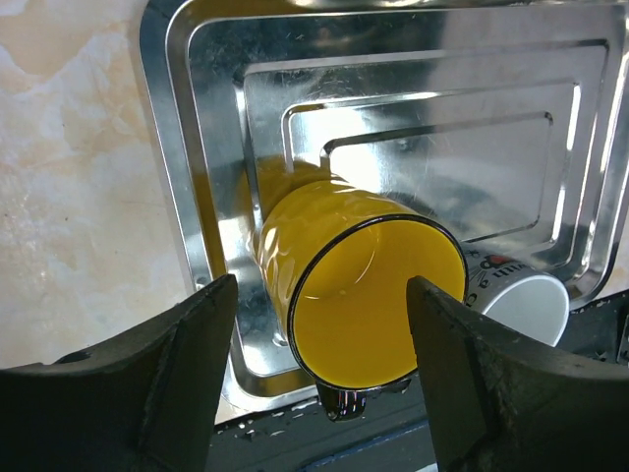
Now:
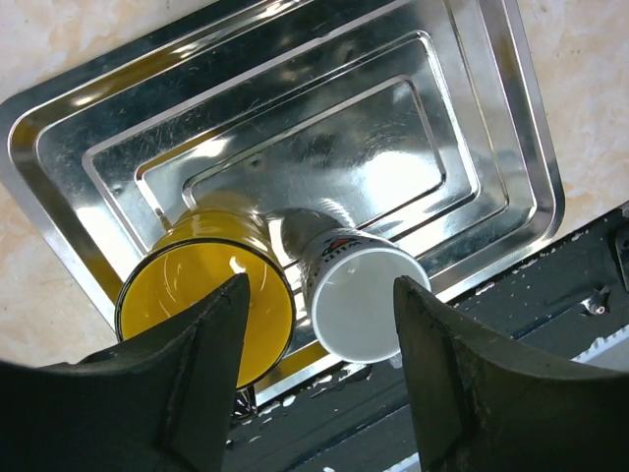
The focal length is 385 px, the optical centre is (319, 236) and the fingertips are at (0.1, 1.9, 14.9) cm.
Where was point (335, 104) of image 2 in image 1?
[490, 117]
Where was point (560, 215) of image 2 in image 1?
[604, 282]
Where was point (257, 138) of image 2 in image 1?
[414, 122]
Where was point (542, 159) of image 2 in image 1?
[611, 230]
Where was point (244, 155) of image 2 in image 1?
[394, 135]
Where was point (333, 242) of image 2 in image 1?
[487, 256]
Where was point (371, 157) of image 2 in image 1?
[496, 180]
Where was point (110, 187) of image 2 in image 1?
[253, 116]
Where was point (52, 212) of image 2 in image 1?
[183, 119]
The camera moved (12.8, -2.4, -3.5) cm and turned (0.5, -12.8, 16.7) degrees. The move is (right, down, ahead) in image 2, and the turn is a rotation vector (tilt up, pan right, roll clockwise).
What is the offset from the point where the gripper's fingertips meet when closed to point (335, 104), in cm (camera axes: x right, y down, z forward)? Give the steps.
Same point in image 1: (490, 117)
Lens distortion: small
Without the rotation = (490, 117) rotated by (-0.5, 12.8, -16.7) degrees = (555, 43)
Shift in x = 555 - 335 = 220 px
Pixels from centre = 555 - 319 = 236 px
Depth = (focal length * move right - pixels from centre * move ahead) / shift = (385 * 12.8 - 236 * (-3.5)) / 220 = (4928 - (-826)) / 220 = 5754 / 220 = 26.2 cm
Right of the camera = (x - centre x) * depth / focal length = (335 - 319) * 26.2 / 385 = 1.1 cm
Down from the camera = (y - centre y) * depth / focal length = (104 - 236) * 26.2 / 385 = -9.0 cm
From the fingertips = (right, down, depth) - fingertips = (1.1, -9.0, 26.2) - (0.1, 1.9, 14.9) = (1.0, -10.9, 11.3) cm
Between the fingers? no
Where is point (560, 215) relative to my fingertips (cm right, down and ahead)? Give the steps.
Same point in image 1: (604, 282)
Lens distortion: small
Without the rotation = (604, 282) rotated by (-0.5, 12.8, -16.7) degrees = (768, 179)
Shift in x = 768 - 560 = 208 px
Pixels from centre = 768 - 319 = 449 px
Depth = (focal length * move right - pixels from centre * move ahead) / shift = (385 * 12.8 - 449 * (-3.5)) / 208 = (4928 - (-1571.5)) / 208 = 6499.5 / 208 = 31.2 cm
Right of the camera ~ 19.8 cm
Down from the camera ~ -1.7 cm
From the fingertips = (right, down, depth) - fingertips = (19.8, -1.7, 31.2) - (0.1, 1.9, 14.9) = (19.7, -3.6, 16.3) cm
Between the fingers? no
